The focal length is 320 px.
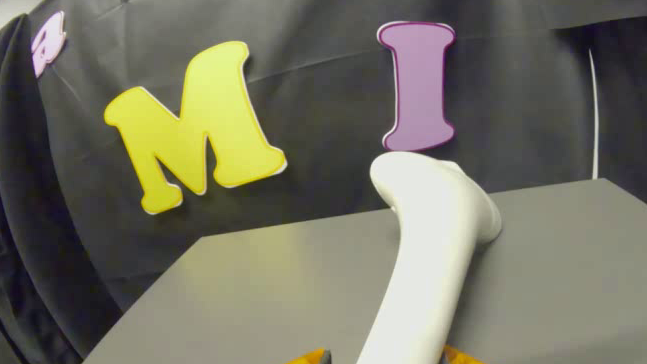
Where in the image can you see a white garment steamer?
[428, 261]

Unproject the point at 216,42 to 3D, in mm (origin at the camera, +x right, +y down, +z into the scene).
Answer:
(-218, -311, 540)

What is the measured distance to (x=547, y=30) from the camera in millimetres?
388

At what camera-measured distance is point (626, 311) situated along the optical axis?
0.09 meters

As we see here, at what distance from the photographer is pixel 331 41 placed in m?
0.51

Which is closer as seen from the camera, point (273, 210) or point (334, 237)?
point (334, 237)

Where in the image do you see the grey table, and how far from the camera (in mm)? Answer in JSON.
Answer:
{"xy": [618, 281], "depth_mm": 110}

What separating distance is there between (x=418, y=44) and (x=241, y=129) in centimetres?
35.8

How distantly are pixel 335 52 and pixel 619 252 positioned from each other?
0.52 m

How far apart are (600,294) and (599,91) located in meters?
0.48

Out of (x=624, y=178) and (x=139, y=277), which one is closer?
(x=624, y=178)

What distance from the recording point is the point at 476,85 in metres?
0.49

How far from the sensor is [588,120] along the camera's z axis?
0.41 m

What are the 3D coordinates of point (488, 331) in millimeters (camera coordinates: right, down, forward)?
(76, 80, 121)

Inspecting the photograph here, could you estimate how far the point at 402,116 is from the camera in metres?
0.54

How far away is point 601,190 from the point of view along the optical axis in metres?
0.22

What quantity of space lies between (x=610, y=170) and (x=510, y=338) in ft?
1.62

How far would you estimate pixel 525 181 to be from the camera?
519 millimetres

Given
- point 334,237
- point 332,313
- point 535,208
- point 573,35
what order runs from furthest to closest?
1. point 573,35
2. point 334,237
3. point 535,208
4. point 332,313
